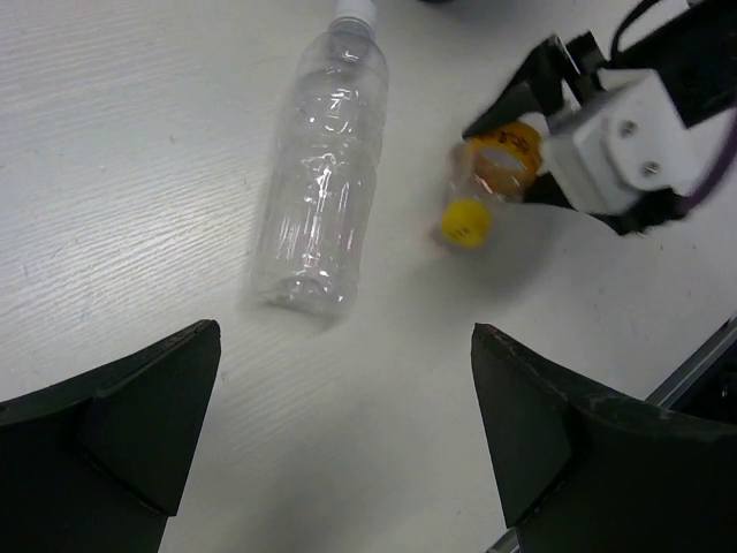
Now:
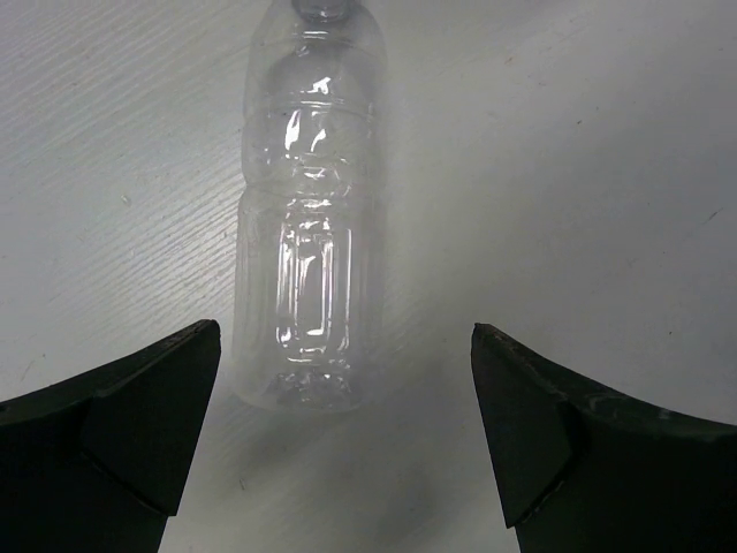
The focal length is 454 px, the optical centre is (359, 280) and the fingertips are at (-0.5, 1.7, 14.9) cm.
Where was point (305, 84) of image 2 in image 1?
[337, 85]
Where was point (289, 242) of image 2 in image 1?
[311, 186]
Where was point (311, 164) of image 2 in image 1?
[336, 134]
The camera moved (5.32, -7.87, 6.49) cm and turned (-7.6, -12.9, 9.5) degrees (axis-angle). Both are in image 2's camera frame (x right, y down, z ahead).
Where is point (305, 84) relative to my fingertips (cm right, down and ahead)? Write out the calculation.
In image 1: (337, 85)
Lens distortion: small
Corrected for the turn = (337, 85) rotated by (7.6, 12.9, -9.5) degrees = (402, 6)
Shift in x = 402 - 305 = 97 px
Pixels from centre = 402 - 359 = 43 px
Depth = (focal length * move right - pixels from centre * move ahead) / shift = (454 * 5.32 - 43 * 6.49) / 97 = (2415.28 - 279.07) / 97 = 2136.21 / 97 = 22.0 cm
Right of the camera = (x - centre x) * depth / focal length = (305 - 359) * 22.0 / 454 = -2.6 cm
Down from the camera = (y - centre y) * depth / focal length = (84 - 280) * 22.0 / 454 = -9.5 cm
From the fingertips = (right, down, depth) - fingertips = (-2.6, -9.5, 22.0) - (-0.5, 1.7, 14.9) = (-2.1, -11.2, 7.1) cm
Between the fingers? no
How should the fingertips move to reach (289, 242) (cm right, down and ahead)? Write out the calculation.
In image 1: (311, 186)
Lens distortion: small
Corrected for the turn = (311, 186) rotated by (7.6, 12.9, -9.5) degrees = (393, 122)
Shift in y = 122 - 242 = -120 px
Pixels from centre = 122 - 280 = -158 px
Depth = (focal length * move down - pixels from centre * move ahead) / shift = (454 * (-7.87) - (-158) * 6.49) / (-120) = (-3572.98 - (-1025.42)) / (-120) = -2547.56 / (-120) = 21.2 cm
Right of the camera = (x - centre x) * depth / focal length = (289 - 359) * 21.2 / 454 = -3.3 cm
Down from the camera = (y - centre y) * depth / focal length = (242 - 280) * 21.2 / 454 = -1.8 cm
From the fingertips = (right, down, depth) - fingertips = (-3.3, -1.8, 21.2) - (-0.5, 1.7, 14.9) = (-2.8, -3.5, 6.3) cm
Between the fingers? no
